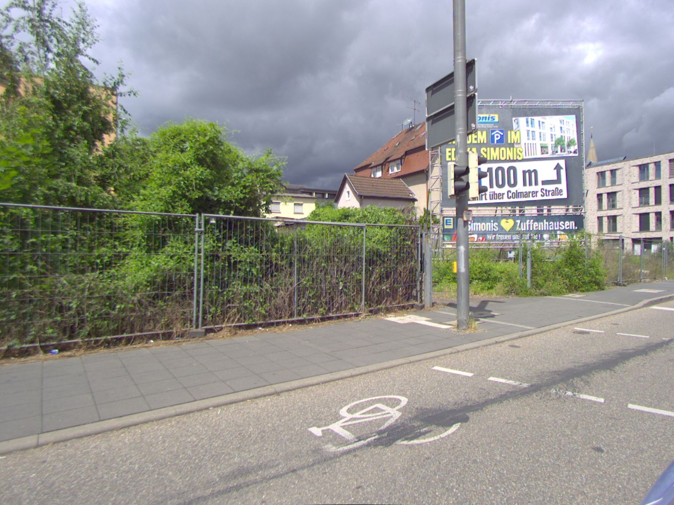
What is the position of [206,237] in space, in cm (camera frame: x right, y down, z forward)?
(-230, -25, 750)

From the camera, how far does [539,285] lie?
13173mm

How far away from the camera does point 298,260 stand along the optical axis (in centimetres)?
813

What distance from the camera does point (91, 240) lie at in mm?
9292

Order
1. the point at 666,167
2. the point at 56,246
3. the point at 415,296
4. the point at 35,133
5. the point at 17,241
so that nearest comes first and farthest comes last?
the point at 17,241
the point at 56,246
the point at 35,133
the point at 415,296
the point at 666,167

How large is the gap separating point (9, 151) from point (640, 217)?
6915cm

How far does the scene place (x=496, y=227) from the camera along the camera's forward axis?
16972mm

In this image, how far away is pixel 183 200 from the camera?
7.40 meters

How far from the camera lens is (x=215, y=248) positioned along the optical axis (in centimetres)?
714

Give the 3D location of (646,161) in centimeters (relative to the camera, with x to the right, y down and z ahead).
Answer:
(4297, -1216, 5610)

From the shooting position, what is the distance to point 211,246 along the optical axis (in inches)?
299

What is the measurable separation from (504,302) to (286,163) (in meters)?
6.77

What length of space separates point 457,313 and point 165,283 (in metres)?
5.18

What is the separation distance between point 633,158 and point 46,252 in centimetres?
6992

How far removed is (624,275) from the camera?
1652cm

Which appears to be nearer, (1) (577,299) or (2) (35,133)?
(2) (35,133)

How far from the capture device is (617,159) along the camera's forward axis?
194ft

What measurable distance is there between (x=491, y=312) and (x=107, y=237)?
8.04m

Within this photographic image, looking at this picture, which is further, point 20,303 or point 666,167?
point 666,167

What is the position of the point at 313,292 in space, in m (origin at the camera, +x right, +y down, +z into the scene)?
(-0.46, 0.76, 8.22)

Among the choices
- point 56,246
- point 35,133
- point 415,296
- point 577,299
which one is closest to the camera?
point 56,246

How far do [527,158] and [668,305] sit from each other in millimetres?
7910

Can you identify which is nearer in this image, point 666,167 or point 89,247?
point 89,247
